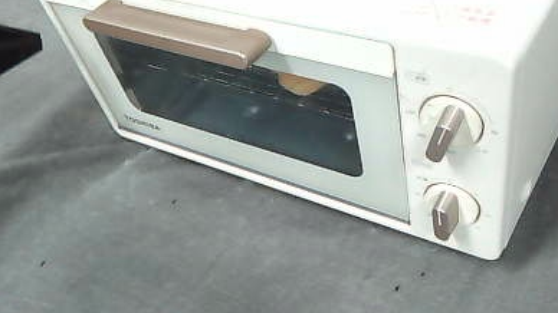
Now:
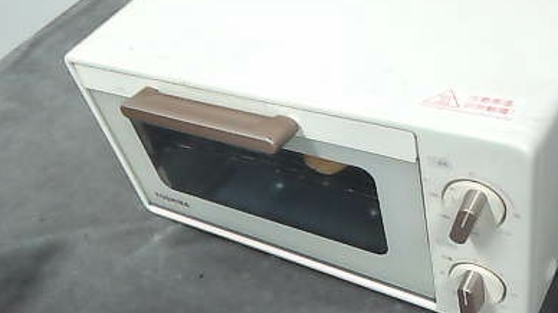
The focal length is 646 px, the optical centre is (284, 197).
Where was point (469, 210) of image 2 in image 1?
[446, 126]
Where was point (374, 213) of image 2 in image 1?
[351, 136]
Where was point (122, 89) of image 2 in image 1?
[86, 2]
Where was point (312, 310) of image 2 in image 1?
[286, 235]
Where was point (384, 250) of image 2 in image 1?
[359, 172]
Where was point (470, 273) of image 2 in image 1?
[445, 193]
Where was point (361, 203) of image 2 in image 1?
[338, 125]
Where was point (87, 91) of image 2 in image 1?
[48, 4]
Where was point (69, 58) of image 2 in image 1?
out of view
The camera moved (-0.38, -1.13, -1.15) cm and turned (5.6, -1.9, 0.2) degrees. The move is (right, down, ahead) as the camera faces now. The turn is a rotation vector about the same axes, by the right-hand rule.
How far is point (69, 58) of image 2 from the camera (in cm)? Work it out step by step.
In image 1: out of view, so can't triangulate
Depth by eye: about 51.0 cm
